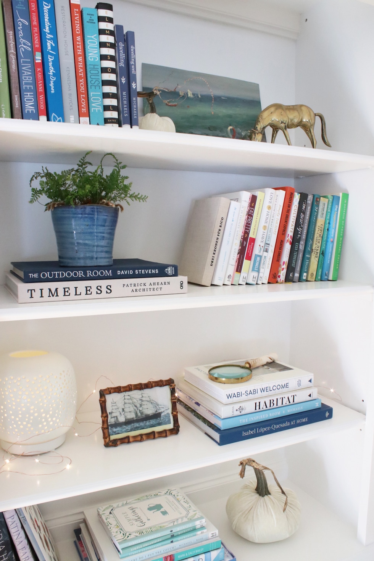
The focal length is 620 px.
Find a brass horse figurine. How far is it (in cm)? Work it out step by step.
Location: (287, 121)
Opposite edges: (255, 121), (325, 123)
Apparent span = sqrt((325 - 255)**2 + (123 - 121)**2) = 70 px
Actual span ~ 15.8 cm
Depth = focal length * actual span / apparent span = 620 * 15.8 / 70 = 139.9 cm
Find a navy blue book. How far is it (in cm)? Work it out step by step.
Location: (92, 271)
Opposite edges: (10, 271), (176, 269)
Apparent span = sqrt((176 - 10)**2 + (271 - 269)**2) = 166 px
Actual span ~ 30.6 cm
Depth = focal length * actual span / apparent span = 620 * 30.6 / 166 = 114.3 cm
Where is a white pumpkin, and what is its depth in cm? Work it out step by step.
Location: (263, 508)
Opposite edges: (239, 464), (284, 538)
Apparent span = sqrt((284 - 239)**2 + (538 - 464)**2) = 87 px
Actual span ~ 19.7 cm
Depth = focal length * actual span / apparent span = 620 * 19.7 / 87 = 140.4 cm
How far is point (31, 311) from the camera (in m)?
1.035
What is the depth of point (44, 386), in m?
1.177
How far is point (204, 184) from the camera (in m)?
1.509
